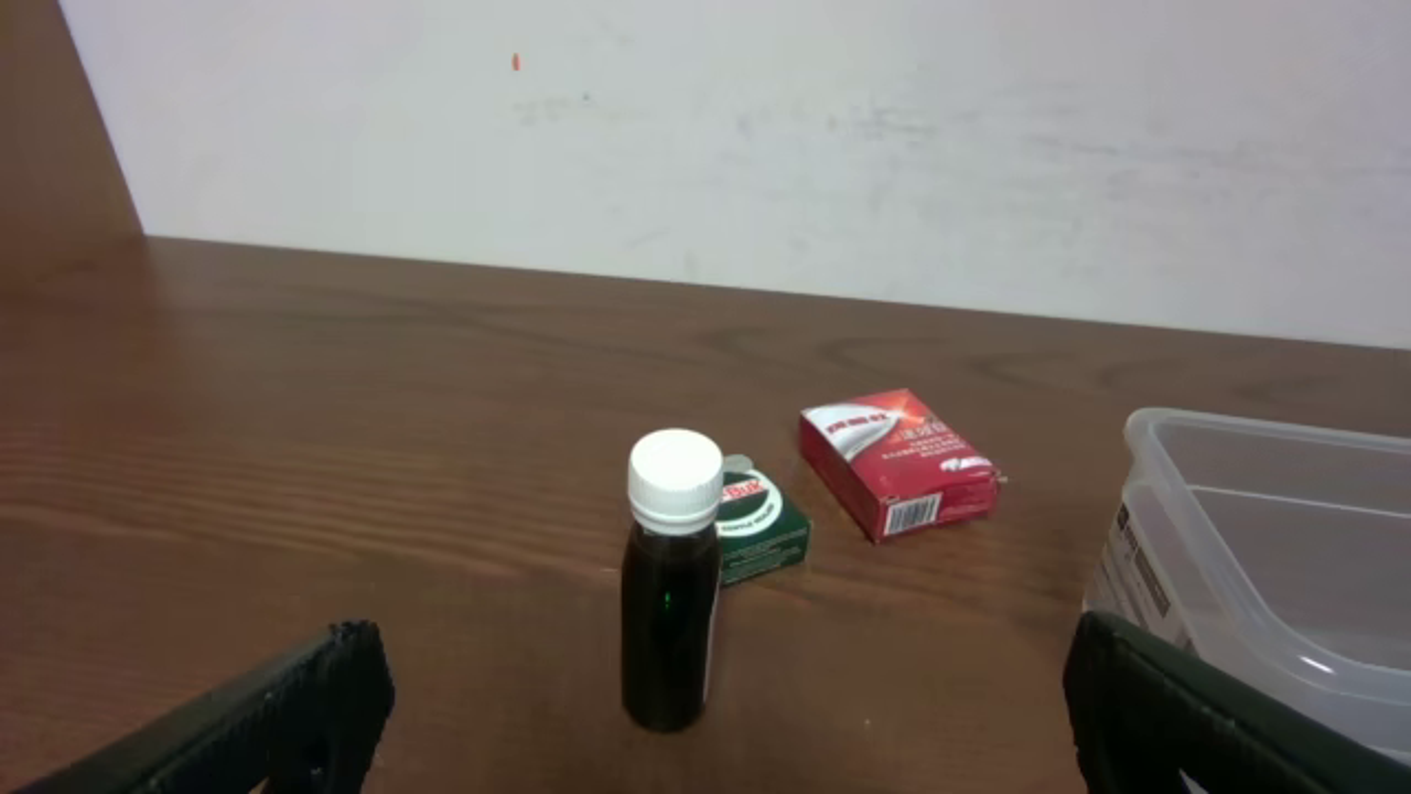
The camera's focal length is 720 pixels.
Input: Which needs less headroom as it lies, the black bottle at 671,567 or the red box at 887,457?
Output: The one that's less tall is the red box.
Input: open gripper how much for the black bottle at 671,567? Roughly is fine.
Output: The true width of the black bottle at 671,567 is 30 mm.
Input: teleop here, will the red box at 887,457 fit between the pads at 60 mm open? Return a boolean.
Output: False
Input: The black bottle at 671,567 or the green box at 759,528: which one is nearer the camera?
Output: Comparing the black bottle at 671,567 and the green box at 759,528, the smaller distance from the camera belongs to the black bottle.
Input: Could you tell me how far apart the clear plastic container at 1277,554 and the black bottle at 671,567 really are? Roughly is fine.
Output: The segment joining the clear plastic container at 1277,554 and the black bottle at 671,567 has a length of 277 mm.
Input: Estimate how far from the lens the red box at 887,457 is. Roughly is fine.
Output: Seen from the camera, the red box at 887,457 lies at a depth of 362 mm.
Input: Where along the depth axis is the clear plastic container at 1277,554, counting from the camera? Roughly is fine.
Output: The clear plastic container at 1277,554 appears at a camera distance of 310 mm.
